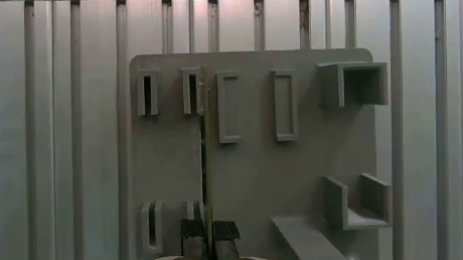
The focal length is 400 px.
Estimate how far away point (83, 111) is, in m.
0.34
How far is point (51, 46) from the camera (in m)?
0.34
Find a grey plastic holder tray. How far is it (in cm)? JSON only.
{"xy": [294, 116], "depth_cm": 32.5}
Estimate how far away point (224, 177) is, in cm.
33.5
